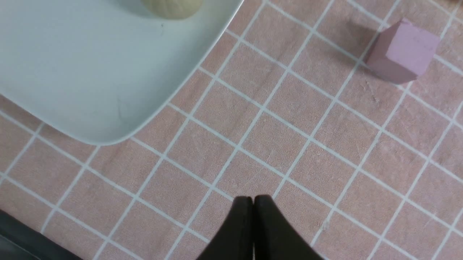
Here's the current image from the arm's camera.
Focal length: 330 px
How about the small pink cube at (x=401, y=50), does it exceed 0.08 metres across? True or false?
False
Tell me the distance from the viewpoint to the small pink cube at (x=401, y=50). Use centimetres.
25.5
